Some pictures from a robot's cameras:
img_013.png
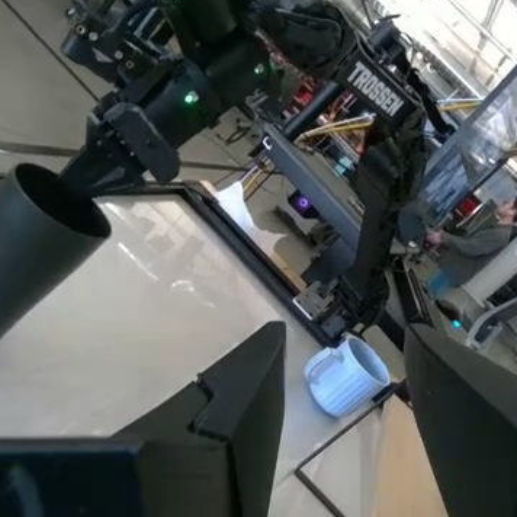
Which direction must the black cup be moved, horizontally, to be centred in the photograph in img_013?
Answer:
Right.
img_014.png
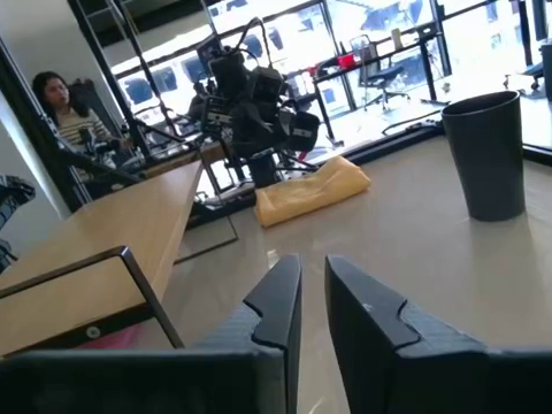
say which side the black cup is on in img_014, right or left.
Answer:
Right.
